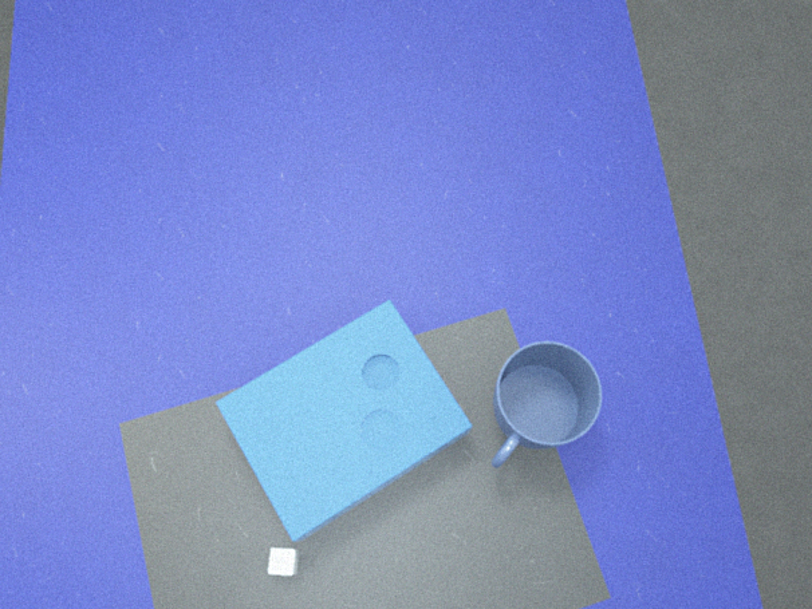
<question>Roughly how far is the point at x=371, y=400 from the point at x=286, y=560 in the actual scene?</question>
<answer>172 millimetres</answer>
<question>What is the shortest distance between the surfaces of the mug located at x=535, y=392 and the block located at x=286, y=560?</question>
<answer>207 millimetres</answer>
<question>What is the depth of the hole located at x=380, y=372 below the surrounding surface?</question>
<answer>6 millimetres</answer>
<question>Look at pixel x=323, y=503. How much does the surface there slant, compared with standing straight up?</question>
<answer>90°</answer>
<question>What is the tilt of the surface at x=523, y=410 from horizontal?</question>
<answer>0°</answer>
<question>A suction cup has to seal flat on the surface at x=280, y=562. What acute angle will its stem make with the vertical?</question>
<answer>0°</answer>
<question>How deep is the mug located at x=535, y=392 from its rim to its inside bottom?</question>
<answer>75 millimetres</answer>
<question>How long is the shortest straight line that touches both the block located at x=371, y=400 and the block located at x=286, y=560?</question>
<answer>8 millimetres</answer>
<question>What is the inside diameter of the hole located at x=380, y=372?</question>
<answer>37 millimetres</answer>
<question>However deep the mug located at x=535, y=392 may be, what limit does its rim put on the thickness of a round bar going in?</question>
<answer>96 millimetres</answer>
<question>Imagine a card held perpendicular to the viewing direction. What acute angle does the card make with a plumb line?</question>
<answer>72°</answer>
